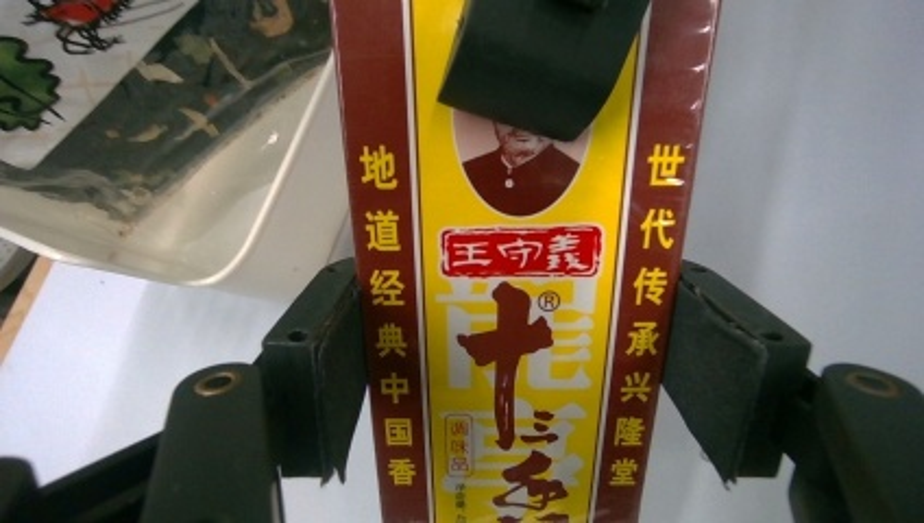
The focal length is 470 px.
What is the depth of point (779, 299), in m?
0.140
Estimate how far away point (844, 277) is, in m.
0.135
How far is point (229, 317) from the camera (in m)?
0.231
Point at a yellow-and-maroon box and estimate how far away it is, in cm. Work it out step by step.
Pixel: (517, 247)
Opposite edges: (358, 261), (678, 261)
Size in the image = 678 - 358 = 320 px
Physical size ≈ 5.4 cm
Depth = focal length · physical size / size in the image = 470 · 5.4 / 320 = 7.9 cm
